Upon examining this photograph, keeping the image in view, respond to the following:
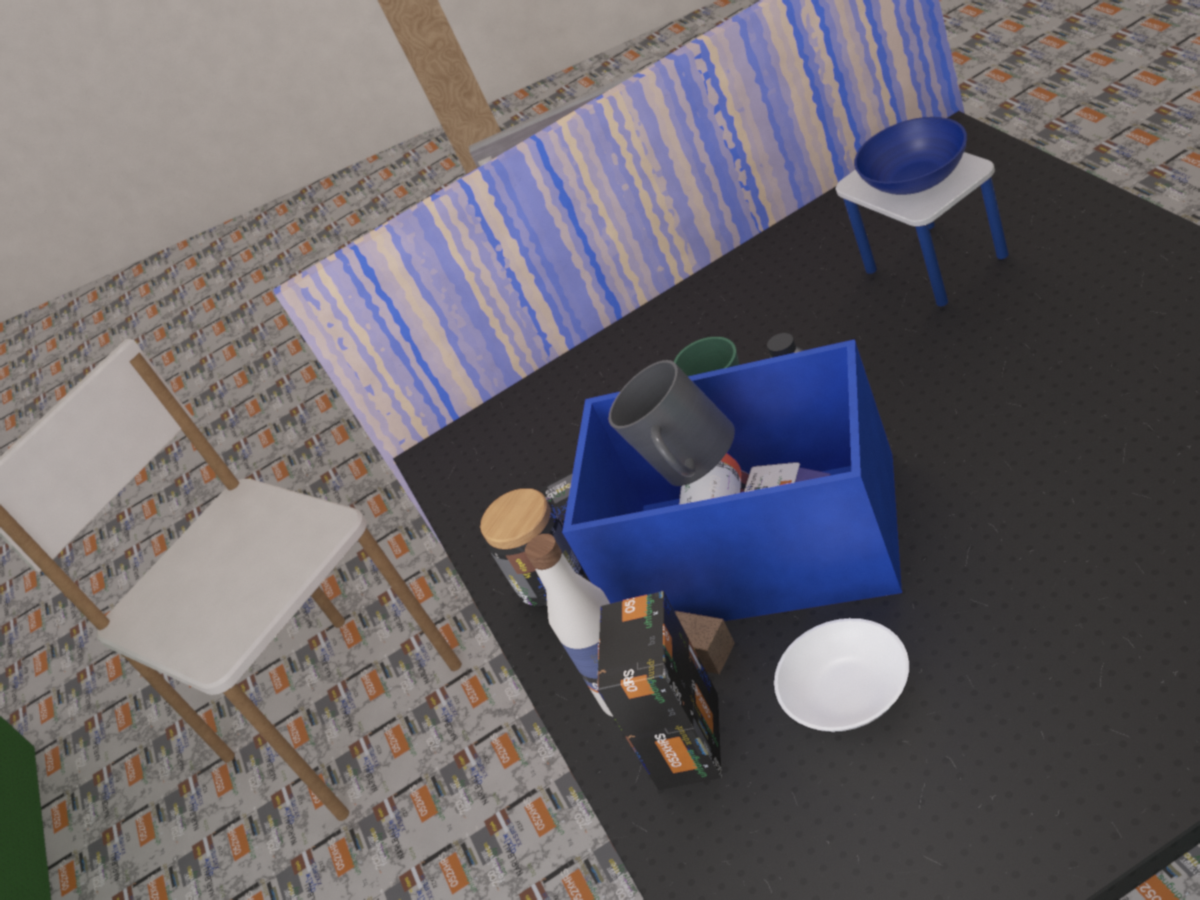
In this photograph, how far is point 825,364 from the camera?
141.3cm

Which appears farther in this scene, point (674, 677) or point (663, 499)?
point (663, 499)

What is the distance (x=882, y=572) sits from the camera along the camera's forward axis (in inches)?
52.78

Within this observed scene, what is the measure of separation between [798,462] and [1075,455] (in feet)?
0.958

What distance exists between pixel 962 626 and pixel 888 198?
0.567m

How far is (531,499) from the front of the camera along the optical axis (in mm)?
1496

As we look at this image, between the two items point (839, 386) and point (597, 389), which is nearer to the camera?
point (839, 386)

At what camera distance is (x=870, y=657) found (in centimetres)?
130.8

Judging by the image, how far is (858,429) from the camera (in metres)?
1.299

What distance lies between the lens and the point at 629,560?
136.9 centimetres

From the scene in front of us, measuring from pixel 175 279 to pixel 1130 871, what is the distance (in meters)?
4.237

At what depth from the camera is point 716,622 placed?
53.77 inches

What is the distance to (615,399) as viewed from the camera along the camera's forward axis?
56.10 inches

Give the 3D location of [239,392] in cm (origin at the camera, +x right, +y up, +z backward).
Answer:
(-106.7, 17.0, -401.8)

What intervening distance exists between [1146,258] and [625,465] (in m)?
0.652

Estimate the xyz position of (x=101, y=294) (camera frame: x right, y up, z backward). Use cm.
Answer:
(-179.3, 55.9, -488.5)

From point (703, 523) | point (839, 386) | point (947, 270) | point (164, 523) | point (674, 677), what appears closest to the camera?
point (674, 677)

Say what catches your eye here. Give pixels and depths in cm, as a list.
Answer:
- bowl [841,674]: 130.9 cm
- mug [674,425]: 136.1 cm
